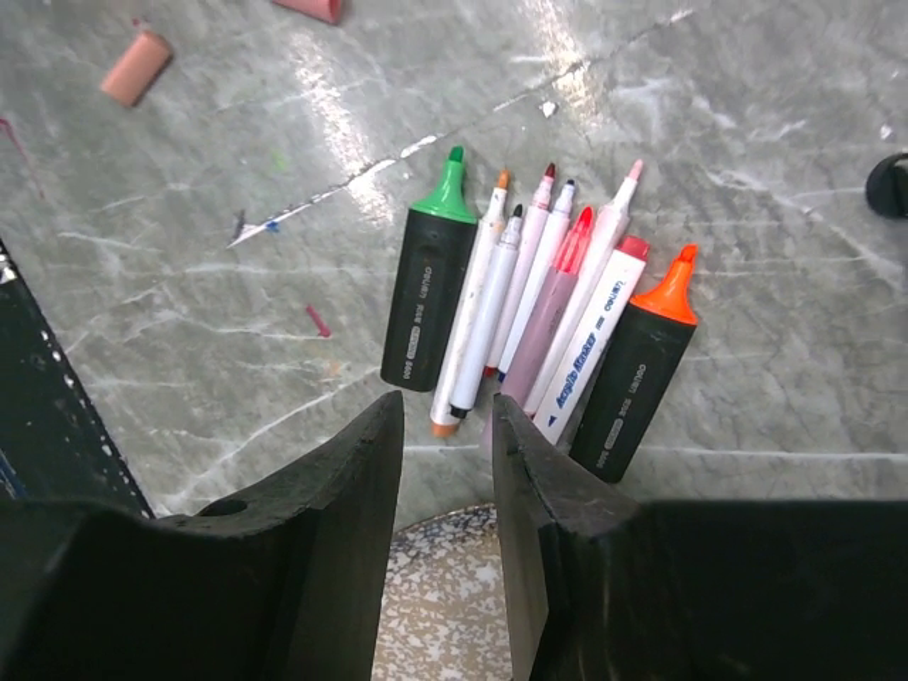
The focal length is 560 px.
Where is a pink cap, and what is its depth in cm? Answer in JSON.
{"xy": [634, 247], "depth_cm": 20.9}
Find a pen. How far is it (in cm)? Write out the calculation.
Position in the image: (502, 263)
Edges: (457, 418), (519, 204)
Apparent size = √((519 − 457)² + (418 − 204)²) = 223 px
True size ≈ 8.8 cm
Depth = focal length × true size ÷ apparent size = 560 × 8.8 ÷ 223 = 22.1 cm
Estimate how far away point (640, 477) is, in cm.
23.9
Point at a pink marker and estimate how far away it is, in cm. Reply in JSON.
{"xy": [559, 283], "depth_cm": 21.2}
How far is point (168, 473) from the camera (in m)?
0.276
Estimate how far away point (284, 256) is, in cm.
24.3
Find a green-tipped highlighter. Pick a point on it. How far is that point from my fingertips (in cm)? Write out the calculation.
Where the fingertips would meet: at (444, 407), depth ≈ 14.9 cm
Green-tipped highlighter: at (440, 233), depth ≈ 21.4 cm
Forward = object depth − fingertip depth = 21.4 − 14.9 = 6.5 cm
Right of the fingertips ≈ -0.4 cm
Down from the fingertips ≈ -5.8 cm
Distance = √(forward² + right² + down²) = √(6.5² + (-0.4)² + (-5.8)²) = 8.7 cm
